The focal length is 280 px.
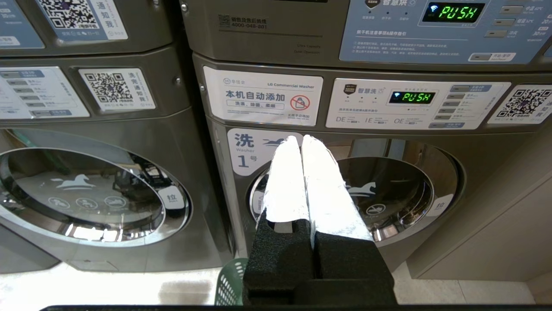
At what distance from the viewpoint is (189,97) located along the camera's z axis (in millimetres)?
553

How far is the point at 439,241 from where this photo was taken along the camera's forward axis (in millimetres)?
1011

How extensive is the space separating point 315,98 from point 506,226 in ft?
2.683

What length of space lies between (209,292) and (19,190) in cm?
74.2

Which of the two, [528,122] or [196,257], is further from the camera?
[196,257]

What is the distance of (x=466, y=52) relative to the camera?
0.403m

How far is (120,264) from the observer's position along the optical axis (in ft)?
3.631

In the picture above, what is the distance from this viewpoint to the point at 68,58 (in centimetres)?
43.7

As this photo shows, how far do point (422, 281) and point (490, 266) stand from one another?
0.854 feet

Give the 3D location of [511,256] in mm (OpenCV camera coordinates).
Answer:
(869, 374, 1036)

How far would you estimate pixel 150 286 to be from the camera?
116.5 cm

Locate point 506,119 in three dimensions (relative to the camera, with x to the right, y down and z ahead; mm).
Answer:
(428, -68, 522)

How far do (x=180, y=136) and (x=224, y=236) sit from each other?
534mm

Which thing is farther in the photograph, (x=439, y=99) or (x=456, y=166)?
(x=456, y=166)

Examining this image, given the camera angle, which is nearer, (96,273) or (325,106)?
(325,106)

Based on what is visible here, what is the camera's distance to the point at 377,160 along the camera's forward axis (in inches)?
24.53

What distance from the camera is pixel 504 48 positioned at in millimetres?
403

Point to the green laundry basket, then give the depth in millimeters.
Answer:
(230,280), 973 millimeters
